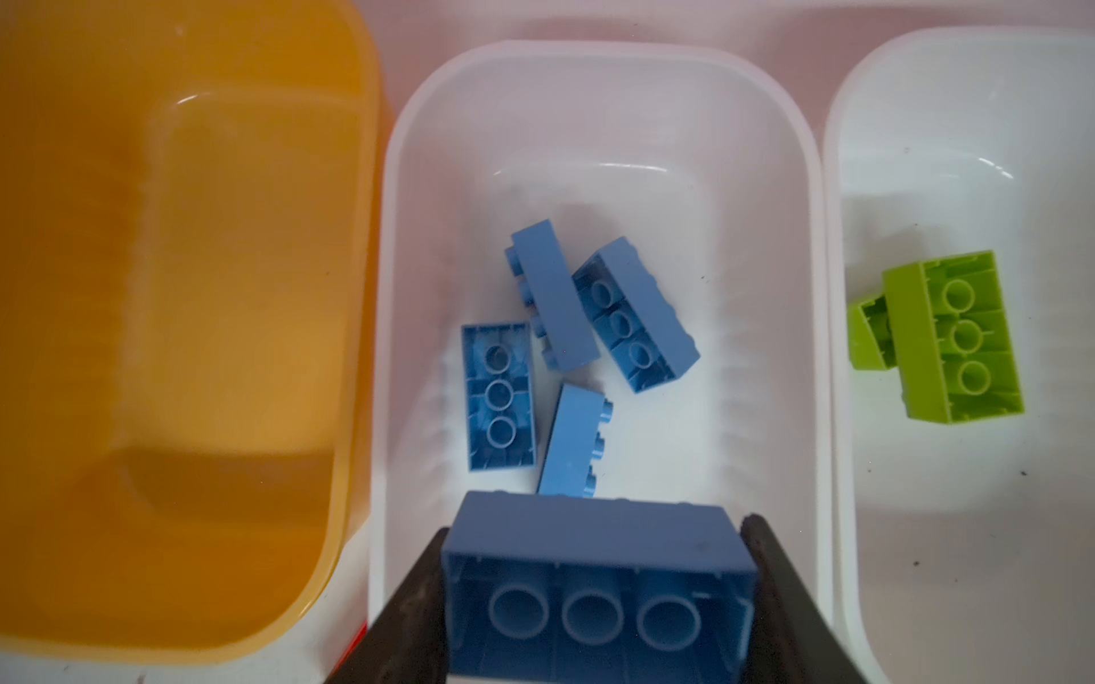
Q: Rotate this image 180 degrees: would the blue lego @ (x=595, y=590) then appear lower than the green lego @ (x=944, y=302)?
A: no
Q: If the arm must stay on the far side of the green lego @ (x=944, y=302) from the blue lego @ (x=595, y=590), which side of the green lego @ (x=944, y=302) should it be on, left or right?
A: right
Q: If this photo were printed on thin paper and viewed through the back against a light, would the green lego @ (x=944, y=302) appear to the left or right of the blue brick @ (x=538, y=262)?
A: left
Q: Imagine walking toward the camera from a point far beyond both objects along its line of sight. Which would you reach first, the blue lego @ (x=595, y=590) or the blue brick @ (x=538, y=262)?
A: the blue brick
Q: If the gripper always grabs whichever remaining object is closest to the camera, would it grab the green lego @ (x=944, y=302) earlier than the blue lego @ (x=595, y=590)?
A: no
